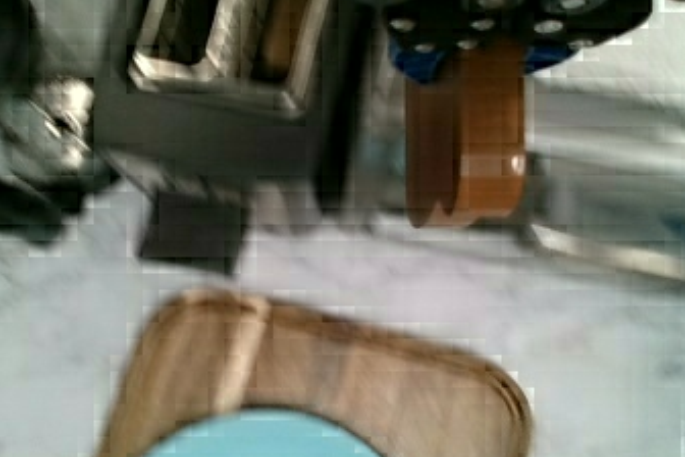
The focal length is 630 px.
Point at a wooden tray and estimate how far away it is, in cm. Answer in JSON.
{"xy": [235, 351], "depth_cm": 48.5}
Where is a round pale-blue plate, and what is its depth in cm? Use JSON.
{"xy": [255, 447], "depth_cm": 46.2}
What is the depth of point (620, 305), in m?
0.510
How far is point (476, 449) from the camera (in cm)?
47.7
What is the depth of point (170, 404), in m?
0.478
